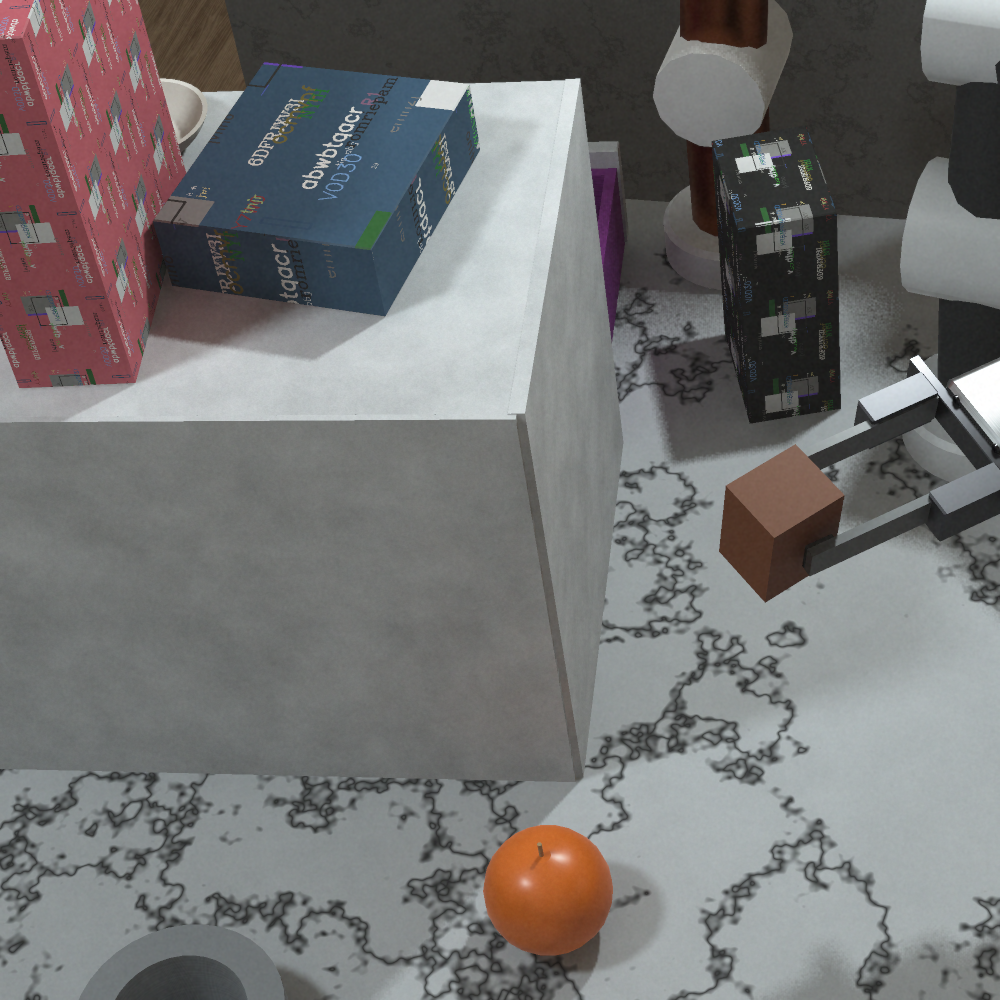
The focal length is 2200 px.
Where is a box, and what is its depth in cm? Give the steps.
Pixel: (778, 273)
Opposite edges: (770, 131), (790, 416)
Span in the image = √((790 − 770)² + (416 − 131)²) = 286 px
Actual span ≈ 19.2 cm
Depth = focal length × actual span ÷ span in the image = 2200 × 19.2 ÷ 286 = 147.7 cm
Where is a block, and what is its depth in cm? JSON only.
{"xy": [777, 520], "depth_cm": 103.5}
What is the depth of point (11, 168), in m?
1.052
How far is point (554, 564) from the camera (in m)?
1.192
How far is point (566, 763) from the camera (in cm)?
129.2
